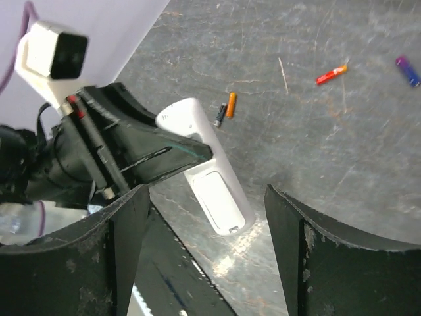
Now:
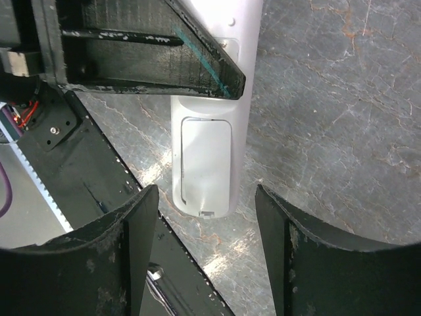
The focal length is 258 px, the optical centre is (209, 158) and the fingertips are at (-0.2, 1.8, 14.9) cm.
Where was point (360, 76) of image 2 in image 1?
[352, 142]
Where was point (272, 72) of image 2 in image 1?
[282, 153]
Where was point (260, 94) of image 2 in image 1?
[276, 171]
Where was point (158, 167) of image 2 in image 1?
[206, 241]
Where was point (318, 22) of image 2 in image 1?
[308, 111]
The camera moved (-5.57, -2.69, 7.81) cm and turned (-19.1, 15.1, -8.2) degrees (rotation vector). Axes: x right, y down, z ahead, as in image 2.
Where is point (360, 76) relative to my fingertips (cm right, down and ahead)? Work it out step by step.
In image 1: (352, 142)
Lens distortion: small
Without the rotation = (352, 142) rotated by (19.1, -15.1, 8.2) degrees = (285, 73)
Shift in x = 285 − 360 = -75 px
Pixels from centre = 285 − 209 = 76 px
Depth = (focal length × move right − pixels from centre × move ahead) / shift = (258 × (-5.57) − 76 × 7.81) / (-75) = (-1437.06 − 593.56) / (-75) = -2030.62 / (-75) = 27.1 cm
Right of the camera ≈ 16.1 cm
Down from the camera ≈ -8.8 cm
From the fingertips = (right, down, depth) − fingertips = (16.1, -8.8, 27.1) − (-0.2, 1.8, 14.9) = (16.3, -10.6, 12.2) cm
Between the fingers? no
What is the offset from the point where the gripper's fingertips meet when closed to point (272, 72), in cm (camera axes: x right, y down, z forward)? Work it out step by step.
In image 1: (282, 153)
Lens distortion: small
Without the rotation = (282, 153) rotated by (19.1, -15.1, 8.2) degrees = (220, 71)
Shift in x = 220 − 272 = -52 px
Pixels from centre = 220 − 209 = 11 px
Depth = (focal length × move right − pixels from centre × move ahead) / shift = (258 × (-5.57) − 11 × 7.81) / (-52) = (-1437.06 − 85.91) / (-52) = -1522.97 / (-52) = 29.3 cm
Right of the camera ≈ 7.3 cm
Down from the camera ≈ -9.9 cm
From the fingertips = (right, down, depth) − fingertips = (7.3, -9.9, 29.3) − (-0.2, 1.8, 14.9) = (7.5, -11.7, 14.4) cm
Between the fingers? no
